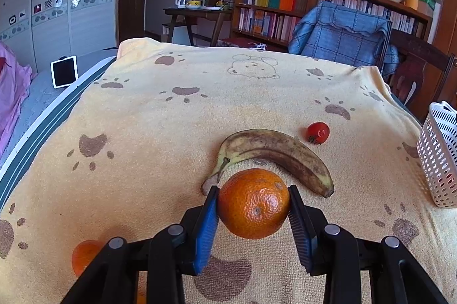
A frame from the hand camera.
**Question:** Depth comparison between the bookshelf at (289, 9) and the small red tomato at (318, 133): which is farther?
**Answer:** the bookshelf

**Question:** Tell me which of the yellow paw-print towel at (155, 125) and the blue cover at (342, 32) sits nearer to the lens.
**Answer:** the yellow paw-print towel

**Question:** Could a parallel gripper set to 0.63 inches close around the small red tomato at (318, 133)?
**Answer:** no

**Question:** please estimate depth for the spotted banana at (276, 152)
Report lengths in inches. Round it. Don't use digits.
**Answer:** eight inches

